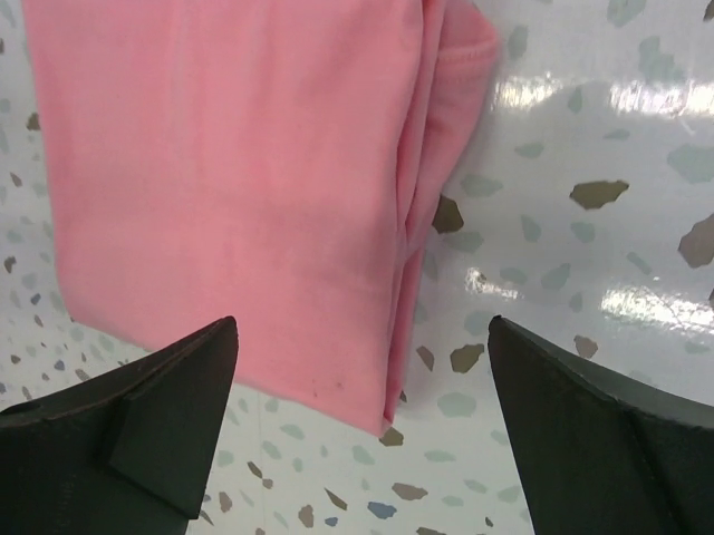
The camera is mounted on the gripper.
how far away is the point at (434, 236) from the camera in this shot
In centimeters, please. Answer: It's roughly 19.8cm from the lens.
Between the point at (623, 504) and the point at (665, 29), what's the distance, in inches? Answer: Somewhere around 6.0in.
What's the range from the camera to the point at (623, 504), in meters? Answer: Roughly 0.072m.
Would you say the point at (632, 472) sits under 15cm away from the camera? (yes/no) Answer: yes
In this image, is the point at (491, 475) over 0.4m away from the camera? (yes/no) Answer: no
